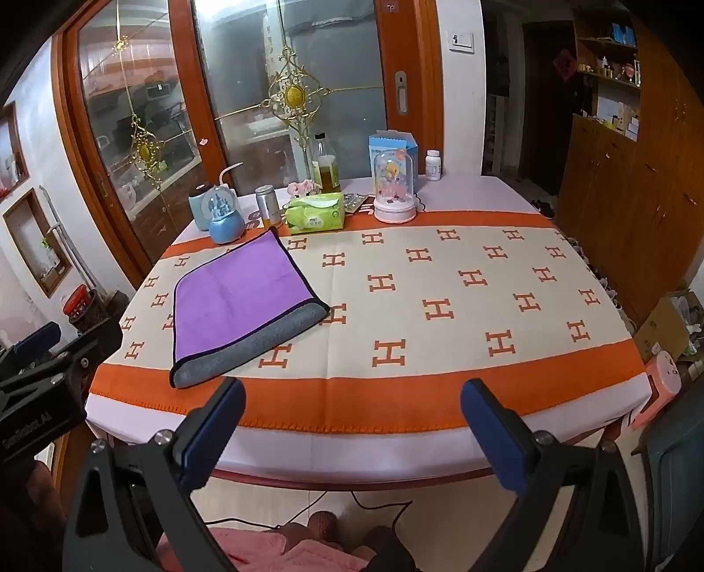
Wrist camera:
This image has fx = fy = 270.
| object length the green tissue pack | 5.6 inches |
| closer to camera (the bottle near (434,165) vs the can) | the can |
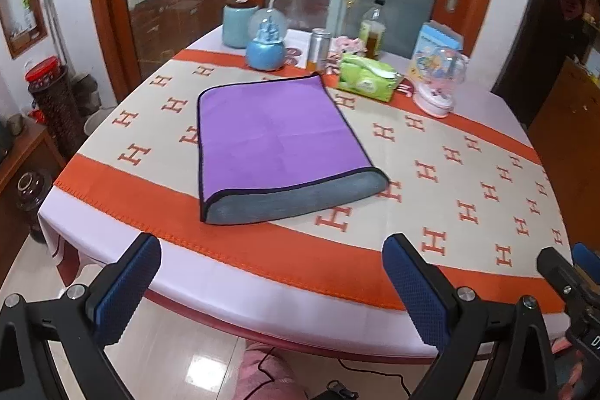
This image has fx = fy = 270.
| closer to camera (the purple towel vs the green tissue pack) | the purple towel |
